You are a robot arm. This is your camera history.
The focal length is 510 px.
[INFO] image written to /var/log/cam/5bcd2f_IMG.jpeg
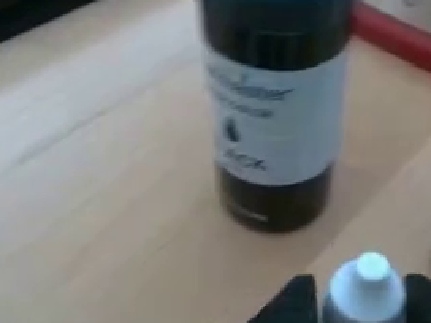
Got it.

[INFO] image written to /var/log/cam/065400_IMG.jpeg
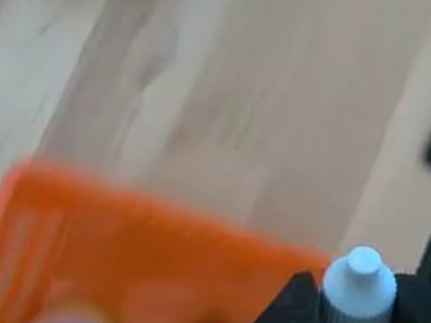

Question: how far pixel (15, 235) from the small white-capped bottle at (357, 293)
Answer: Straight-line distance, pixel (15, 235) to the small white-capped bottle at (357, 293): 132 mm.

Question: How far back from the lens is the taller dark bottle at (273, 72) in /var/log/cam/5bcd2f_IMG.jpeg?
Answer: Relative to the camera, the taller dark bottle at (273, 72) in /var/log/cam/5bcd2f_IMG.jpeg sits at a depth of 109 mm.

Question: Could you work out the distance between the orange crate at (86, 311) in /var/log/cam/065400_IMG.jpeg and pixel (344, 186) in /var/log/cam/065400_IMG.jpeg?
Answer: The segment joining the orange crate at (86, 311) in /var/log/cam/065400_IMG.jpeg and pixel (344, 186) in /var/log/cam/065400_IMG.jpeg has a length of 126 mm.

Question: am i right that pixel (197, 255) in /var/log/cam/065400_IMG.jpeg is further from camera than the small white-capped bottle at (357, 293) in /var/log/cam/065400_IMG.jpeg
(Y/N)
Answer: Y.

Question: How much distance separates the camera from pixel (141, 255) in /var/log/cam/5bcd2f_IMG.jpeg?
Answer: Pixel (141, 255) in /var/log/cam/5bcd2f_IMG.jpeg lies at roughly 149 mm from the camera.

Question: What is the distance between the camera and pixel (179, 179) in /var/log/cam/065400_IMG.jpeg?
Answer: The camera is separated from pixel (179, 179) in /var/log/cam/065400_IMG.jpeg by 233 mm.

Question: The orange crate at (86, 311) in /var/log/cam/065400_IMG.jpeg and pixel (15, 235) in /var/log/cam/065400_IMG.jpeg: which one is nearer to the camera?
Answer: Between pixel (15, 235) in /var/log/cam/065400_IMG.jpeg and the orange crate at (86, 311) in /var/log/cam/065400_IMG.jpeg, the nearer to the camera turns out to be pixel (15, 235) in /var/log/cam/065400_IMG.jpeg.

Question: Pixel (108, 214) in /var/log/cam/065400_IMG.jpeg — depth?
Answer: In camera coordinates, pixel (108, 214) in /var/log/cam/065400_IMG.jpeg has a depth of 225 mm.

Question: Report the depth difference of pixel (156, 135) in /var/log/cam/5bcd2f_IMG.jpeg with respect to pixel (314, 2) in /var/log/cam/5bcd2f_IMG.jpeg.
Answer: With pixel (314, 2) in /var/log/cam/5bcd2f_IMG.jpeg set to zero depth, pixel (156, 135) in /var/log/cam/5bcd2f_IMG.jpeg sits at 84 mm.

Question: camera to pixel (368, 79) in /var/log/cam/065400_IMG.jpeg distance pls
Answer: In camera coordinates, pixel (368, 79) in /var/log/cam/065400_IMG.jpeg has a depth of 243 mm.

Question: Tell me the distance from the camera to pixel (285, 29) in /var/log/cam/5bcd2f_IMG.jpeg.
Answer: The camera depth at pixel (285, 29) in /var/log/cam/5bcd2f_IMG.jpeg is 102 mm.

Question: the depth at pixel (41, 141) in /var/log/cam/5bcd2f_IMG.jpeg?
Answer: Along the camera's viewing axis, pixel (41, 141) in /var/log/cam/5bcd2f_IMG.jpeg is 185 mm out.

